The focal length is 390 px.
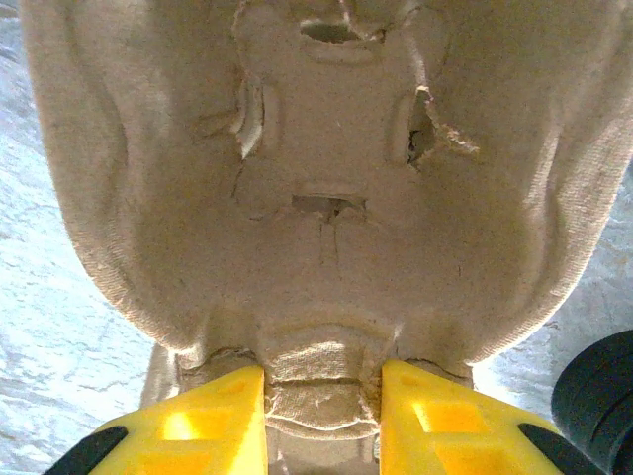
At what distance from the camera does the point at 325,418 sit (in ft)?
0.304

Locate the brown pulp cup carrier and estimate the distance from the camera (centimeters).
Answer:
[327,179], 12.0 centimeters

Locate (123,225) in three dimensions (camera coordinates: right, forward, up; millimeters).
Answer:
(-39, 78, 3)

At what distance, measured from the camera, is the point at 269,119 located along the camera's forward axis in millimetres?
116

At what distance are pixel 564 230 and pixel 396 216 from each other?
49 mm

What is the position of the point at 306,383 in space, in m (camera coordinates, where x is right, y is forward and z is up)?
(-0.003, 0.091, -0.034)

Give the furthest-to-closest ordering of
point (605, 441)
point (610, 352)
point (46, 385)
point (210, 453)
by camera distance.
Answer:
point (46, 385)
point (610, 352)
point (605, 441)
point (210, 453)

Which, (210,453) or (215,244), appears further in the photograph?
(215,244)

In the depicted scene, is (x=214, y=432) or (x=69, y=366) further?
(x=69, y=366)

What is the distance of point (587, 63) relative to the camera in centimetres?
7.1

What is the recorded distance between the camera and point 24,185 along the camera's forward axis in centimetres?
19.3

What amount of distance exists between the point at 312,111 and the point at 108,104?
0.201ft

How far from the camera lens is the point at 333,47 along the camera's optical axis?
0.371 feet

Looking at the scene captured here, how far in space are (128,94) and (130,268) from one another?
34mm

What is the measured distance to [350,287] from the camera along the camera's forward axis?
0.314 ft

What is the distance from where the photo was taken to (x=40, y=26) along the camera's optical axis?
60 mm

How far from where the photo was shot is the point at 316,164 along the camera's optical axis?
0.120 metres

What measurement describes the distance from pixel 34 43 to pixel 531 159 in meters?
0.093

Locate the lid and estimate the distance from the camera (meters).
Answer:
(599,398), 0.196 meters
